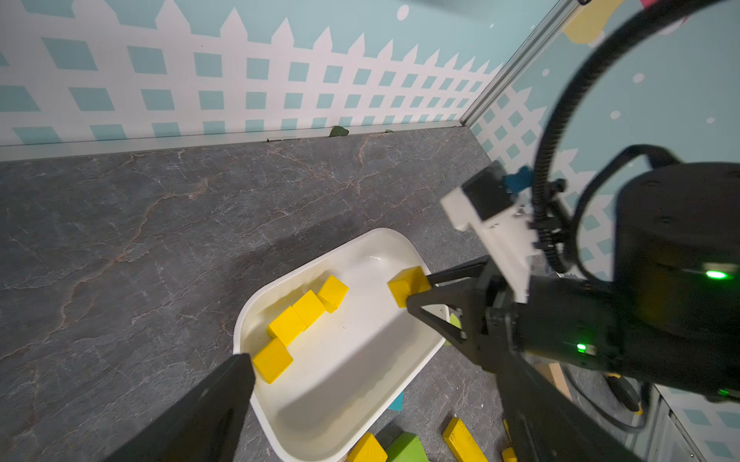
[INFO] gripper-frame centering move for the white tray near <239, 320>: left by 12.5 cm, then down by 9.6 cm
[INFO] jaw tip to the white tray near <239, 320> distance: 19.4 cm
